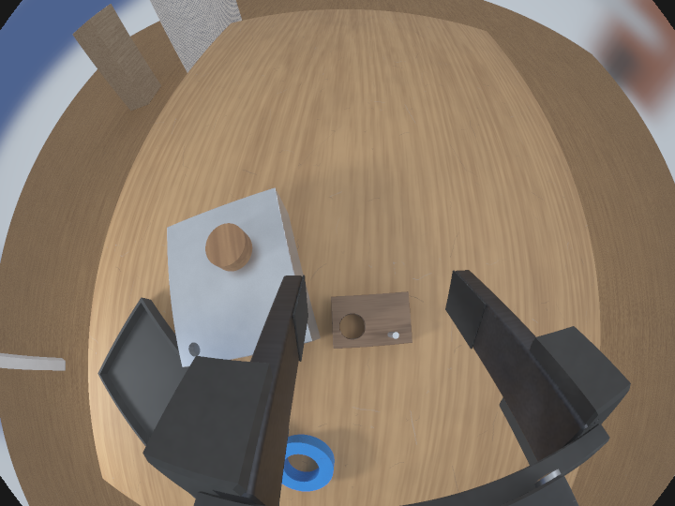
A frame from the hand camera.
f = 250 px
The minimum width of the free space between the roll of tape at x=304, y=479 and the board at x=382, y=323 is 8.9 centimetres.
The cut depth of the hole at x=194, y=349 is 0.7 centimetres.
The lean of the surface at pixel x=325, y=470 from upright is 90°.
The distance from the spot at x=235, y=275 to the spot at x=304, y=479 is 19.4 centimetres.
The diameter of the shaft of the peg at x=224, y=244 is 3.4 centimetres.
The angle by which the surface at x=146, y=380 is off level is 0°.
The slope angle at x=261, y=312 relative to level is 0°.
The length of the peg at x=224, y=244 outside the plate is 1.5 centimetres.
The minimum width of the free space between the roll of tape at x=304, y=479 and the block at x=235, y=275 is 8.5 centimetres.
